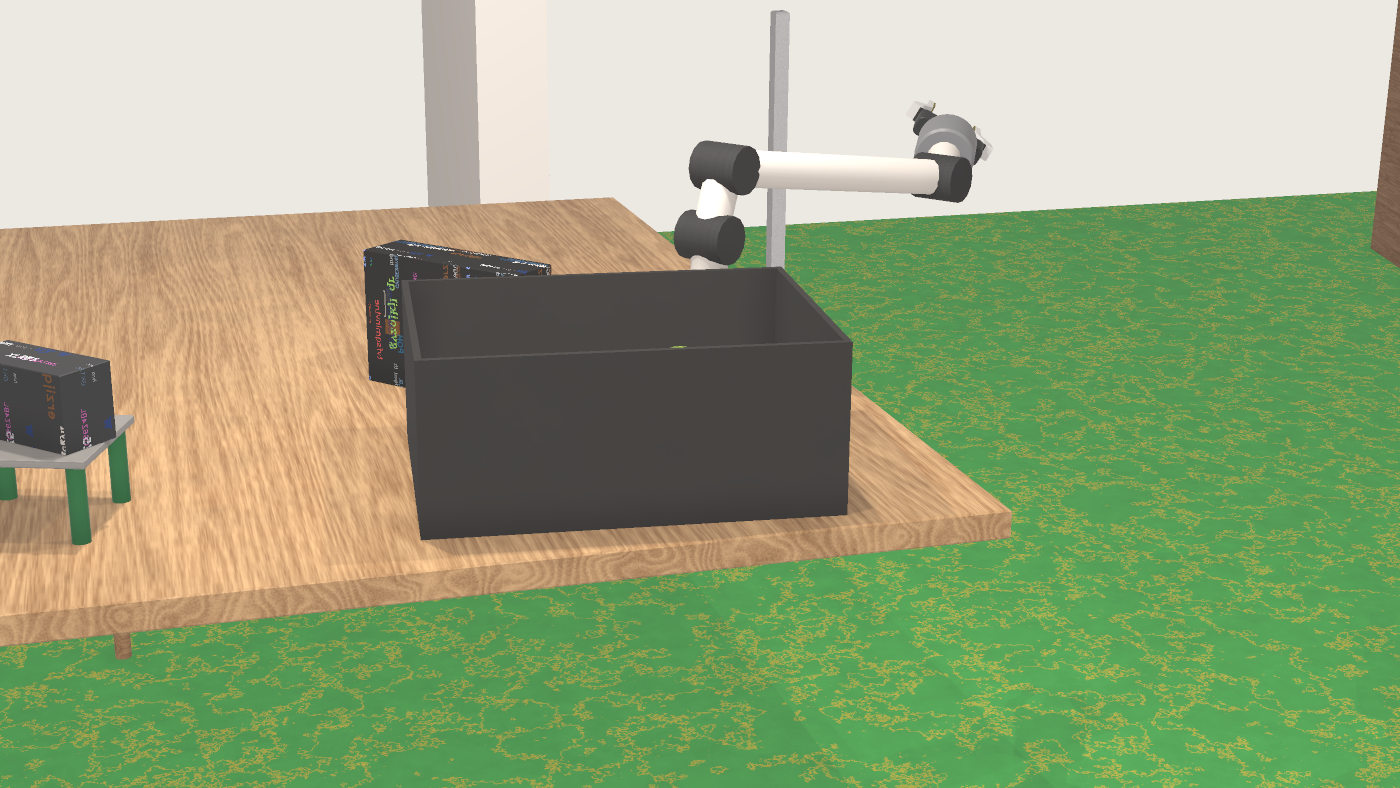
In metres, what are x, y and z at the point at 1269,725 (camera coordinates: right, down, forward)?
(0.929, 0.541, 3.195)

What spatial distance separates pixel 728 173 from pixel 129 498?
27.37 inches

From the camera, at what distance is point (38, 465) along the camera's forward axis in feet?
5.701

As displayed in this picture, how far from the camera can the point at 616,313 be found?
2.058 meters

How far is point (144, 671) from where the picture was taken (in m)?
3.356

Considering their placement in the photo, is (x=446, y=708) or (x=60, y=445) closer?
(x=60, y=445)

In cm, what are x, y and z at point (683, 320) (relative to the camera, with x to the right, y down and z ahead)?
(-1.7, -7.8, 207.4)

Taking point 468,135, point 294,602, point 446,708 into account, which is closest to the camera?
point 294,602

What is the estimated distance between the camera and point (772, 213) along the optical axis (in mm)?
4608

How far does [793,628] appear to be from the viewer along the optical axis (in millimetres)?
3549

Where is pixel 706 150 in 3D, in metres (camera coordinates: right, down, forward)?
(0.007, -0.261, 2.096)

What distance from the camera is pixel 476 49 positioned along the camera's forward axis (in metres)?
3.444

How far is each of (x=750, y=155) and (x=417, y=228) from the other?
3.479 ft

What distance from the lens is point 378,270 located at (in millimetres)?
2208

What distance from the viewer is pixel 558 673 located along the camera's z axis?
3361 millimetres

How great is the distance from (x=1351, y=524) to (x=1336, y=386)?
1026 mm

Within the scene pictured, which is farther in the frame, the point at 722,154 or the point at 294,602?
the point at 722,154

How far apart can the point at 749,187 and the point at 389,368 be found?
0.470 meters

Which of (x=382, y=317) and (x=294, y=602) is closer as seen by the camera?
(x=294, y=602)

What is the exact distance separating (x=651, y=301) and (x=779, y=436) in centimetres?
30.8

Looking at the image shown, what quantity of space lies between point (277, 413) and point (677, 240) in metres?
0.476

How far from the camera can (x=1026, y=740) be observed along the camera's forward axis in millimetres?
3138

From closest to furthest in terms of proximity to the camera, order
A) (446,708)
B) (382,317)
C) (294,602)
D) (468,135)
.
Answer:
(294,602) < (382,317) < (446,708) < (468,135)
